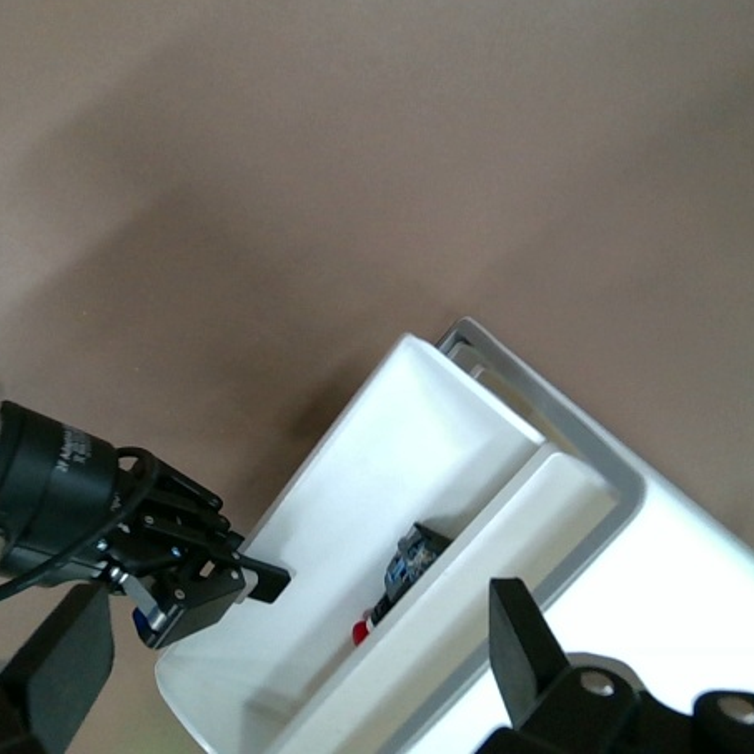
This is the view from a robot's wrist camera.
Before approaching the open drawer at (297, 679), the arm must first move 0.6 inches left and 6.9 inches down.
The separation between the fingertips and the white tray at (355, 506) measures 8.7 inches.
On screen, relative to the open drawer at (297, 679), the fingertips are higher.
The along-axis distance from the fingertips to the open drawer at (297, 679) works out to 9.0 inches.
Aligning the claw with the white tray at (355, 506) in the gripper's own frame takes 0.8 inches right and 2.1 inches down.
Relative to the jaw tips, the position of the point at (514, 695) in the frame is lower.
